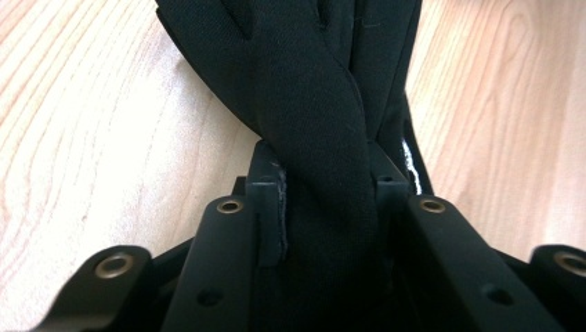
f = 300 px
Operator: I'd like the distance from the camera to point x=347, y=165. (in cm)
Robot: 8.3 centimetres
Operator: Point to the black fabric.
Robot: x=325, y=123
